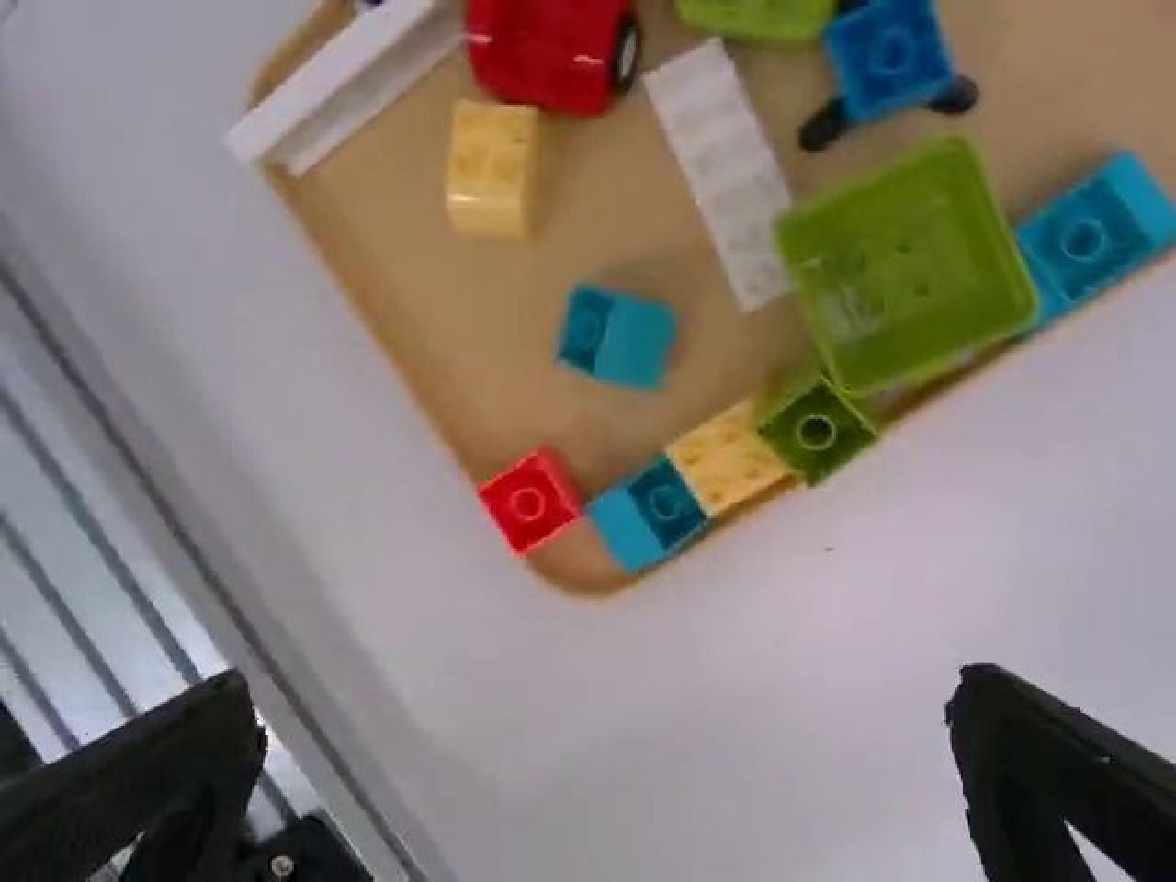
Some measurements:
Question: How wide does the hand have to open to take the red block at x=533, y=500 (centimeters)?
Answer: 3.4 centimeters

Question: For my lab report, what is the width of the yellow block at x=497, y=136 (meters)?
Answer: 0.033 meters

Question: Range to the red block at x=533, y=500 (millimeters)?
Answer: 287 millimeters

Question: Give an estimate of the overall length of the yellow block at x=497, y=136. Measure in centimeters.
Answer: 4.8 centimeters

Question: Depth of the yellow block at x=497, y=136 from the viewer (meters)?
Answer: 0.271 meters

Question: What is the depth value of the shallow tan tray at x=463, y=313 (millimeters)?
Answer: 304 millimeters

